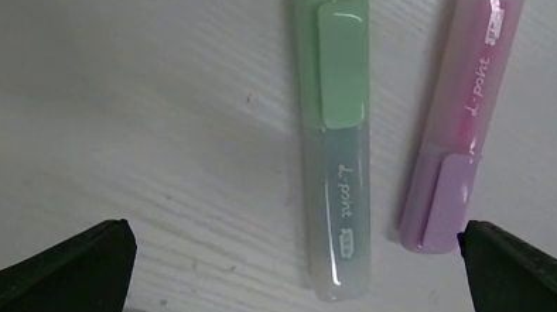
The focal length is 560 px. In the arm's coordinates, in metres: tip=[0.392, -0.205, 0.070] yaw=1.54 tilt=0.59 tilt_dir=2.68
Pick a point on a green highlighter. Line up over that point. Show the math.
Green highlighter: pixel (337, 157)
Going straight down, the gripper lands at: (262, 166)
Error right in the picture ≈ 0.026 m
Error up in the picture ≈ 0.003 m
Picture right, in the arm's axes = (cos(yaw), sin(yaw)) = (cos(1.54), sin(1.54)) = (0.031, 1.000)
Picture up, in the arm's axes = (-sin(yaw), cos(yaw)) = (-1.000, 0.031)
Move = error right × picture right + error up × picture up = 0.026 × (0.031, 1.000) + 0.003 × (-1.000, 0.031) = (-0.002, 0.026) m
Target = tip + move = (0.392, -0.205) + (-0.002, 0.026) = (0.390, -0.179) m
Length of the move = √((-0.002)² + 0.026²) = 0.026 m
Lined up to begin with (within 0.02 m)? 0.026 ≥ 0.02, so no
